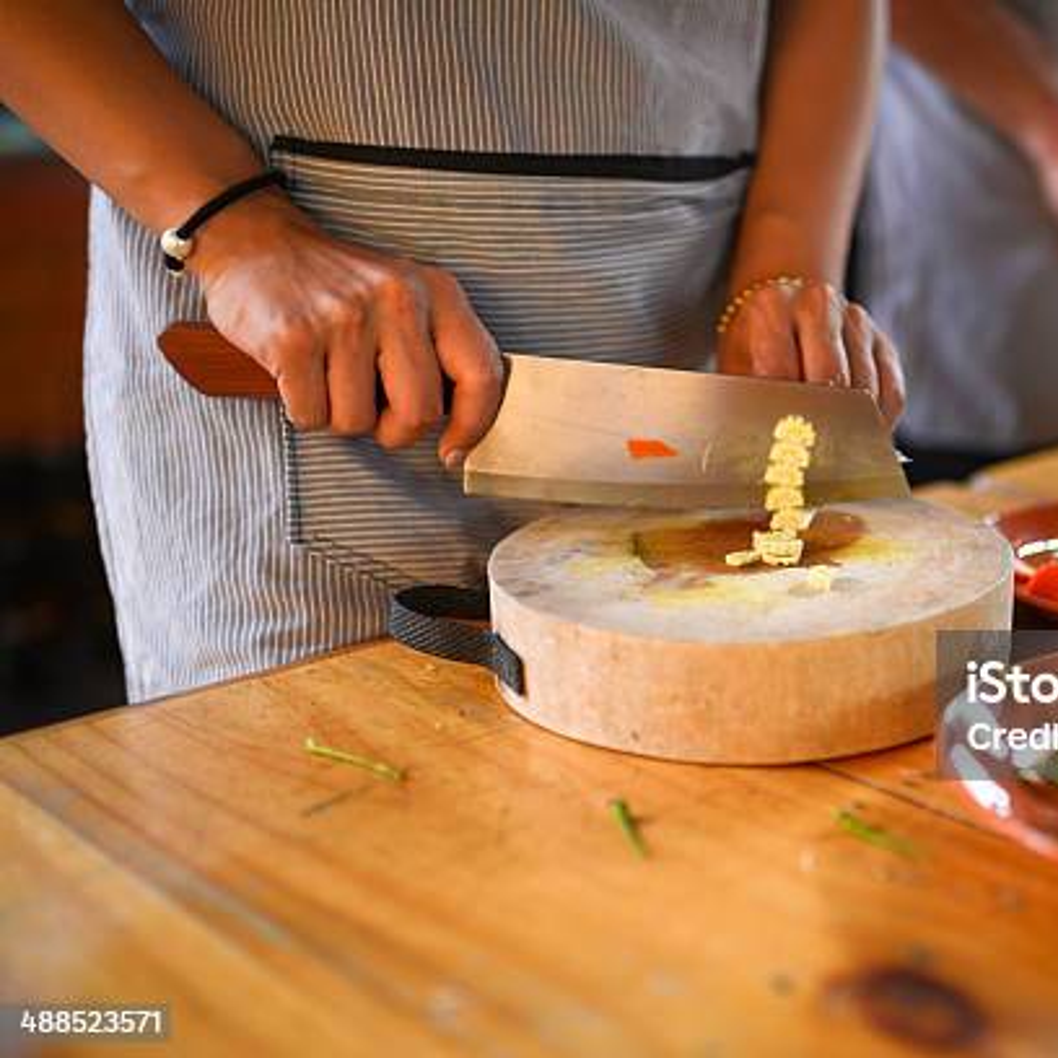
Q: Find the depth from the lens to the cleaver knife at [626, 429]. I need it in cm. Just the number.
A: 104.3
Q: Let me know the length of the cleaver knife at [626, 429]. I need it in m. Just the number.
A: 0.310
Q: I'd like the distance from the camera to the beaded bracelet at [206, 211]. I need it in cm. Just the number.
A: 102.1
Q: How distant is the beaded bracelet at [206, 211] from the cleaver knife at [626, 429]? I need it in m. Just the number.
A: 0.195
